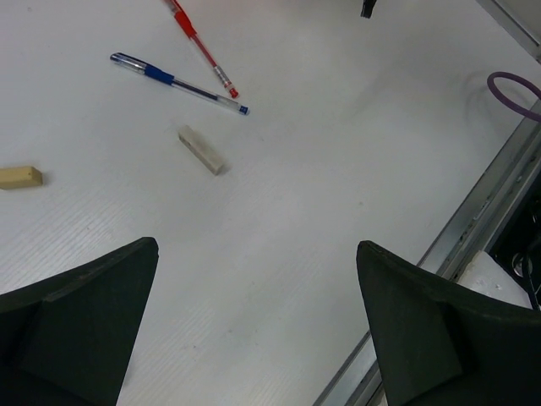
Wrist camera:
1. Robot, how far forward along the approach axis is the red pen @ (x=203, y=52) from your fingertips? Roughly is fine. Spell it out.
Twenty-eight centimetres
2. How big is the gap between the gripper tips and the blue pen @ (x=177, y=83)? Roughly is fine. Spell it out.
Twenty-six centimetres
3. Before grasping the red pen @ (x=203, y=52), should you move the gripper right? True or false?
False
